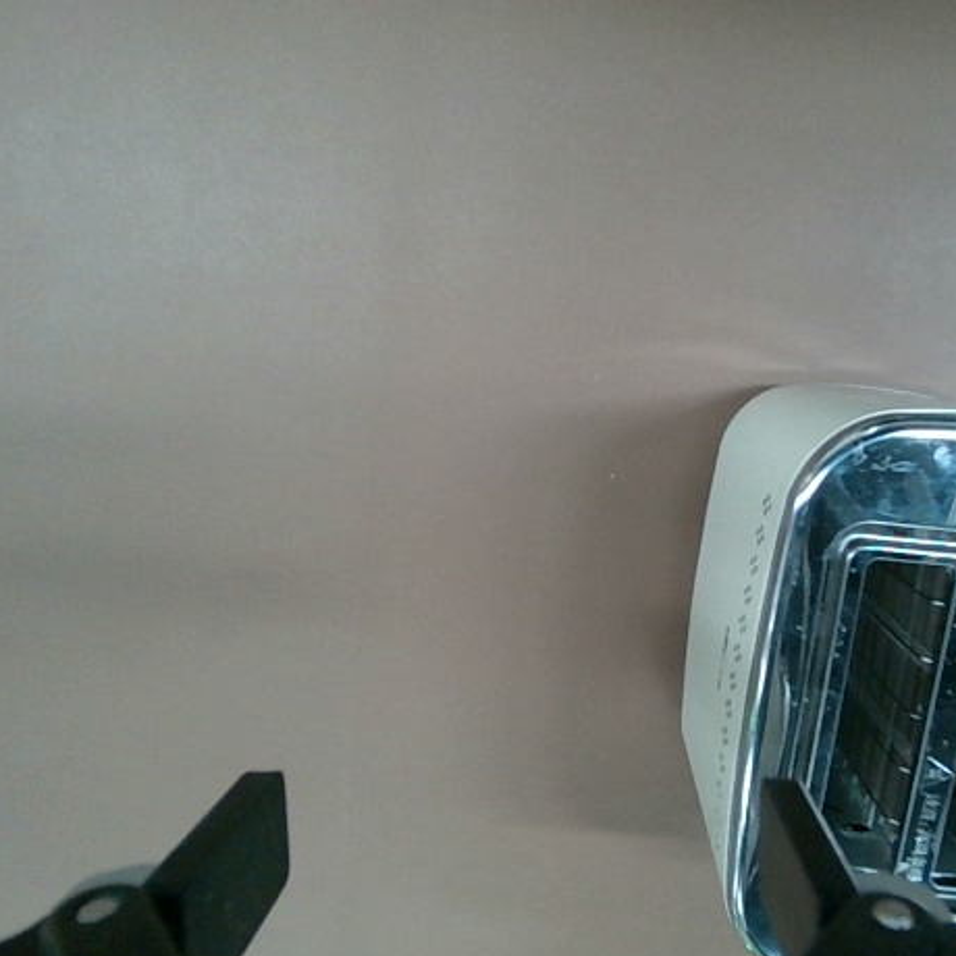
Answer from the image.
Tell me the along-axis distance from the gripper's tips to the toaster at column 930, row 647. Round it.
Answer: 15 cm
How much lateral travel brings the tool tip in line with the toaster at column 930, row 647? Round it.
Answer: right: 15 cm
